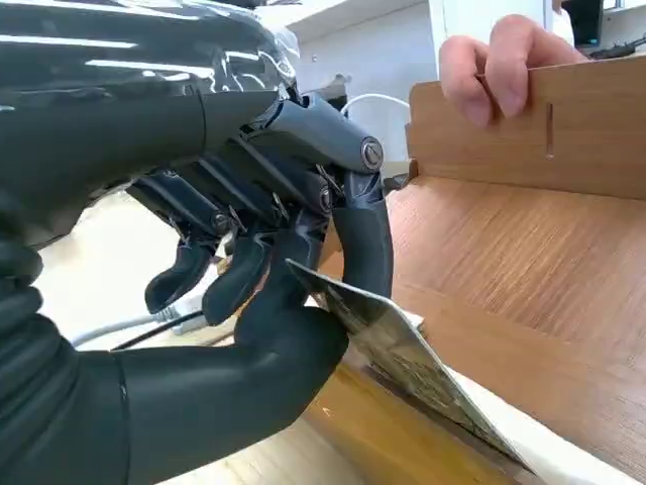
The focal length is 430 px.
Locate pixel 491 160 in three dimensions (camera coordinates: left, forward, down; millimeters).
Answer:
(-101, 255, -49)

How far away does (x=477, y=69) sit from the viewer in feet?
0.770

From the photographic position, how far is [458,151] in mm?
272

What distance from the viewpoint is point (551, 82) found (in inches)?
8.01

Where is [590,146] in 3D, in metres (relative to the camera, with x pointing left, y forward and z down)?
(-0.131, 0.204, -0.047)

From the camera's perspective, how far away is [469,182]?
0.906 feet

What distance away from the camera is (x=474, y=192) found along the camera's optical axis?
0.266 m

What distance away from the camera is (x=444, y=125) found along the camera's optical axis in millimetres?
271

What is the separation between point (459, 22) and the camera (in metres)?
0.413

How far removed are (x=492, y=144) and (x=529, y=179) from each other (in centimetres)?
2.9

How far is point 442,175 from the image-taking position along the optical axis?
0.295m

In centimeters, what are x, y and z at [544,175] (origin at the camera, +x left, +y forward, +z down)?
(-12.2, 23.1, -3.7)

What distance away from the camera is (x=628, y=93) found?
7.07 inches
